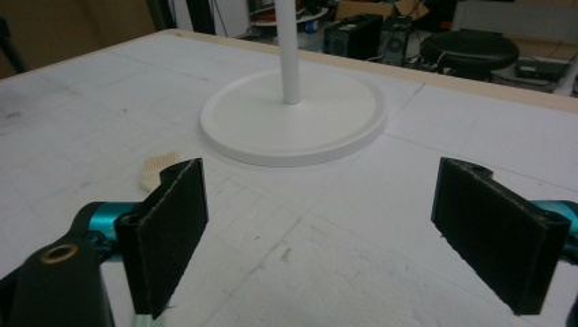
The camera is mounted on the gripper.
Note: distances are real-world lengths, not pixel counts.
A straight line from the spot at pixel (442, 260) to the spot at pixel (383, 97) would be 198mm long.
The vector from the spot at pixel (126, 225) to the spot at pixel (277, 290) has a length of 127mm.
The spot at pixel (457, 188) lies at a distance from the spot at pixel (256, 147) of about 197mm.
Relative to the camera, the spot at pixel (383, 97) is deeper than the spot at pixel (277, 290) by 154mm.
